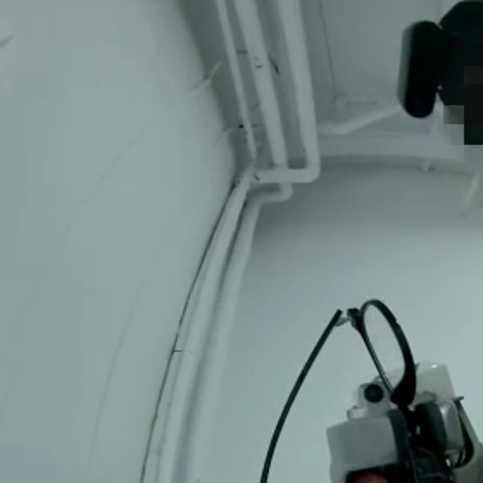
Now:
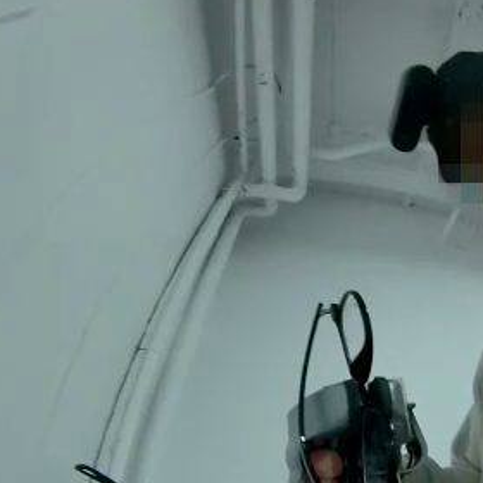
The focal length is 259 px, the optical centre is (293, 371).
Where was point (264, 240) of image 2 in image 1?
[284, 226]
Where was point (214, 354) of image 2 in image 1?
[248, 347]
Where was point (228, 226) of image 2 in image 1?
[246, 217]
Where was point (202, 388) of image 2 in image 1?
[240, 382]
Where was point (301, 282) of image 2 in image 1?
[326, 264]
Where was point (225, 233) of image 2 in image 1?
[243, 224]
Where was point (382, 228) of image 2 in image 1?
[403, 198]
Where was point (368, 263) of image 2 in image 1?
[393, 238]
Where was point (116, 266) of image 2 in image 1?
[141, 273]
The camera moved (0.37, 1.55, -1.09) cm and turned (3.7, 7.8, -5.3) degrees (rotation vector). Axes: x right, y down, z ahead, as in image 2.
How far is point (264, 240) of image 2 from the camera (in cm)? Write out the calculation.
In image 1: (284, 226)
Lens distortion: too large to triangulate
Depth ≈ 164.1 cm
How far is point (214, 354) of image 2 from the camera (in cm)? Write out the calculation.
In image 1: (248, 347)
Lens distortion: small
Corrected for the turn = (248, 347) rotated by (-3.7, -7.8, 5.3) degrees = (213, 357)
Disparity in y = 357 − 354 = 3 px, too small to triangulate
Depth ≈ 128.7 cm
